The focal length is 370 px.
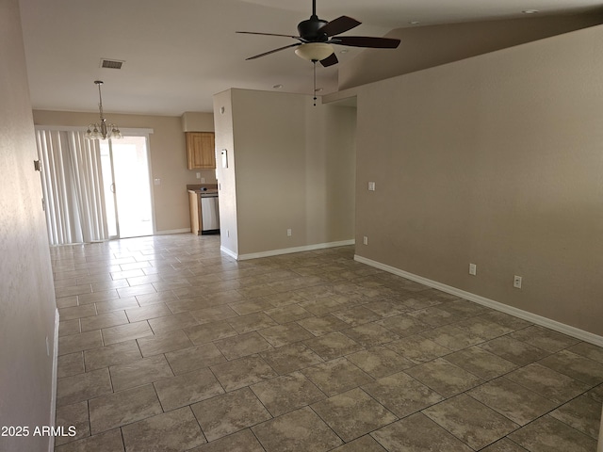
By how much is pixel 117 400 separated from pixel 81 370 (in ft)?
1.93

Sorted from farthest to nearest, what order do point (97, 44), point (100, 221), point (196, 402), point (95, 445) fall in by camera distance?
point (100, 221), point (97, 44), point (196, 402), point (95, 445)

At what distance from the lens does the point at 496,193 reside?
147 inches

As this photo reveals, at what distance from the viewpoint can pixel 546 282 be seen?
3404 mm

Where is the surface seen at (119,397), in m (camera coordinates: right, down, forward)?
(-1.21, 1.14, 2.47)

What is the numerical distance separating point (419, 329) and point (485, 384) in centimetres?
90

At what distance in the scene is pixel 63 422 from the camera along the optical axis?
223 centimetres

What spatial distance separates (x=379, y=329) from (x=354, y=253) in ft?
8.94

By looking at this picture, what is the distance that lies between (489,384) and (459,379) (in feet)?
0.63

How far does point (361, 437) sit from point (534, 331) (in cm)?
219

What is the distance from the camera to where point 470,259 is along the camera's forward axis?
4074 millimetres

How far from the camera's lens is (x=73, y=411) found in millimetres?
2328

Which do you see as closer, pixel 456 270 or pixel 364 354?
pixel 364 354

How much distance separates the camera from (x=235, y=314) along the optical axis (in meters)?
3.83

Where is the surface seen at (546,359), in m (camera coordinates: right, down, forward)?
(1.90, 1.03, 2.89)

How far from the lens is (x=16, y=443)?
1151mm

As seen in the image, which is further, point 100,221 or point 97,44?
point 100,221

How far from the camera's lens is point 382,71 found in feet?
17.7

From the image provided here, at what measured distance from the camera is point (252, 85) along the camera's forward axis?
6.67 meters

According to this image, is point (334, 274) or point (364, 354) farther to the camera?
point (334, 274)

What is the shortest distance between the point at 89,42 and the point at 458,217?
4.54 meters

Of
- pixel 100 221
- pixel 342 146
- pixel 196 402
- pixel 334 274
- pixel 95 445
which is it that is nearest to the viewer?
pixel 95 445

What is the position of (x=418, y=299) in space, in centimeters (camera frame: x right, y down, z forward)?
(131, 83, 416)
